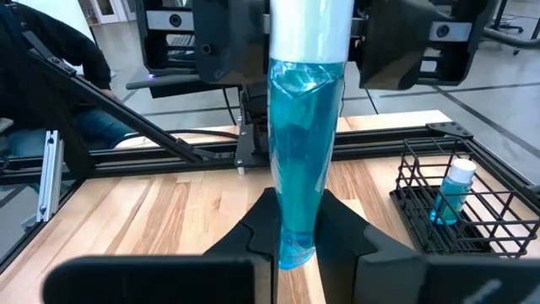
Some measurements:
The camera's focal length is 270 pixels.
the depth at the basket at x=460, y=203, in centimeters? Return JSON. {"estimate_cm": 31.7}
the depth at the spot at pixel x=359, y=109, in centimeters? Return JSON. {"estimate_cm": 258.9}
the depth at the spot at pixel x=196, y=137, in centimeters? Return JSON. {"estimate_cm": 63.2}
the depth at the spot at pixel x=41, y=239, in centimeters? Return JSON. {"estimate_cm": 40.3}
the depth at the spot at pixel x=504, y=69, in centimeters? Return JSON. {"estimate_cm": 338.4}
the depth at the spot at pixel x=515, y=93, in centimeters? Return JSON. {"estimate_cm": 278.4}
